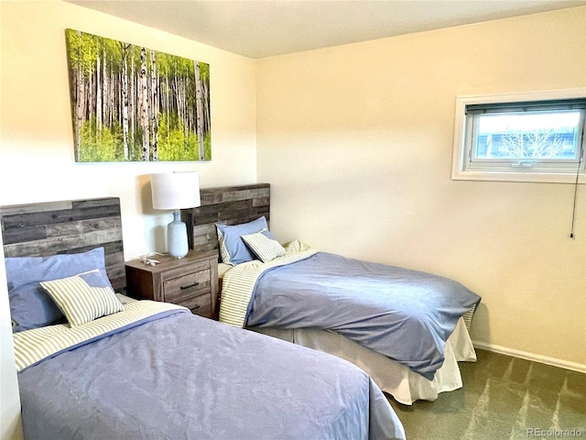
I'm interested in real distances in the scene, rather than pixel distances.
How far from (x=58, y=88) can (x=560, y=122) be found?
3274 mm

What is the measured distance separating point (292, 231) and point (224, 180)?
2.67 ft

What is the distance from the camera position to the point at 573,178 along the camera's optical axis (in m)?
2.67

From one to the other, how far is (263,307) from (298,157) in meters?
1.57

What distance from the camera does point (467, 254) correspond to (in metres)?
3.10

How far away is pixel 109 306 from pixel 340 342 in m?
1.40

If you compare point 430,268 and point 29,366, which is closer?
point 29,366

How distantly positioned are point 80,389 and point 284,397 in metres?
0.79

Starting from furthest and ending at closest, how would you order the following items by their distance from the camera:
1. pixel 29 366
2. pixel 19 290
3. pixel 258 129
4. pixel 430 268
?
pixel 258 129 > pixel 430 268 > pixel 19 290 > pixel 29 366

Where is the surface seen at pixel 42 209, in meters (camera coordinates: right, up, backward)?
(-1.42, 0.06, -2.31)

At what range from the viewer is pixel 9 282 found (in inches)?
81.3

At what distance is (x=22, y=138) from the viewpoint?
232cm

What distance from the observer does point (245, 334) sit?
2.08 meters

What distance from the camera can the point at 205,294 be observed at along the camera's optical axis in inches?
115

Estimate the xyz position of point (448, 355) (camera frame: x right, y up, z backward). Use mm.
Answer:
(971, -845, -2555)

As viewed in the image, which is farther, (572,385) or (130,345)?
(572,385)

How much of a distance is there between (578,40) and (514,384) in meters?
2.21

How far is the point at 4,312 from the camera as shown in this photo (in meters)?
1.46

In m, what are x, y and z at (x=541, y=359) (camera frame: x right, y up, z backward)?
(1.77, -0.99, -2.90)

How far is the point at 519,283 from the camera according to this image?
2.92 m

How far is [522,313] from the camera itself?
116 inches

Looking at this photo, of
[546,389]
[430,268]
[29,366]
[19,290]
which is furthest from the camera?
[430,268]

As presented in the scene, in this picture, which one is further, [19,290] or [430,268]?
[430,268]
